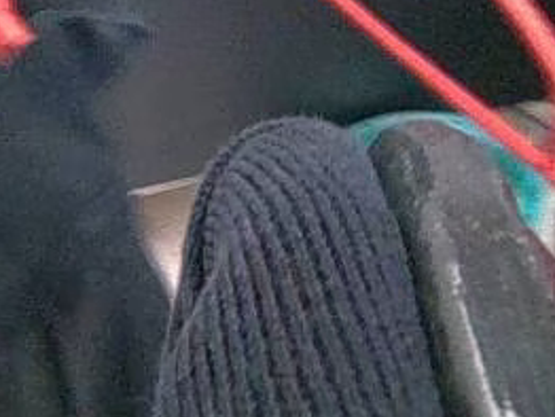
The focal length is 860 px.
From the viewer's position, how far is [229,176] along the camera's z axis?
0.075 meters

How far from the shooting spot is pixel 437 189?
0.075 meters

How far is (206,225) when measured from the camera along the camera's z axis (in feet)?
0.247

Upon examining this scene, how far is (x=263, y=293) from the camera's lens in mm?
63

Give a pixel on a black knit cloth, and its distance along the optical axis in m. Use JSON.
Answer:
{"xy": [280, 305], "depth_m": 0.062}

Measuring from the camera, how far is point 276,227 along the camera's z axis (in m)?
0.066

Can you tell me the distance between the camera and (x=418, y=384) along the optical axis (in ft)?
0.201

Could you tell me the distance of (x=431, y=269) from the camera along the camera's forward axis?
6.7 centimetres

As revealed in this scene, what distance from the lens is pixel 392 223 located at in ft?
0.234
